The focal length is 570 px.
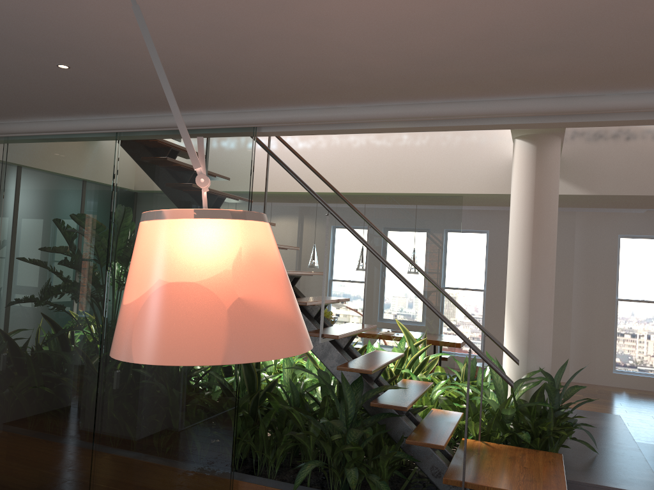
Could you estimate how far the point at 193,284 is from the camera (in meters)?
0.87

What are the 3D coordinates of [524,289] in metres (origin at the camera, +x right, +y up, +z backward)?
(1.38, -0.31, -3.94)

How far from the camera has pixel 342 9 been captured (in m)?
1.75

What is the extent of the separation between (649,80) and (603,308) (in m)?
7.42

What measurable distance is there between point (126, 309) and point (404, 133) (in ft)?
14.8

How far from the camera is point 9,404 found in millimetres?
3549

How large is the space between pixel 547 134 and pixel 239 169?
2.23 metres

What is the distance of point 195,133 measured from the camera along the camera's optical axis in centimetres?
318

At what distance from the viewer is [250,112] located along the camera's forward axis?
2.96 metres

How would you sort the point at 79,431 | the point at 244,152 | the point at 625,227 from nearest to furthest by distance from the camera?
the point at 244,152
the point at 79,431
the point at 625,227

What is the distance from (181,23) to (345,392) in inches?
77.6

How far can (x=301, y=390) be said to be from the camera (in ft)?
12.2

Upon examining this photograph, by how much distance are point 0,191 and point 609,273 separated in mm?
8283

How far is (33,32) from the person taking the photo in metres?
2.09

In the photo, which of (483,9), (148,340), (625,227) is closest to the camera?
(148,340)

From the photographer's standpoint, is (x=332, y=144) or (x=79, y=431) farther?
(x=332, y=144)

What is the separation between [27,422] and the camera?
11.4 feet

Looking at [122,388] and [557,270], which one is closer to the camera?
[122,388]

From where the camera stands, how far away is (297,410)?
10.8ft

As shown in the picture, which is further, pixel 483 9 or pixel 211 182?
pixel 211 182

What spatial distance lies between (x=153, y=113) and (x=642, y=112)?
244 cm

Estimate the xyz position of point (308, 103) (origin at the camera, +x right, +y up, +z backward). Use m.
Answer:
(-0.09, 0.69, -2.78)

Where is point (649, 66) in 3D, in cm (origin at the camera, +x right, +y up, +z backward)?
(117, 65, -205)
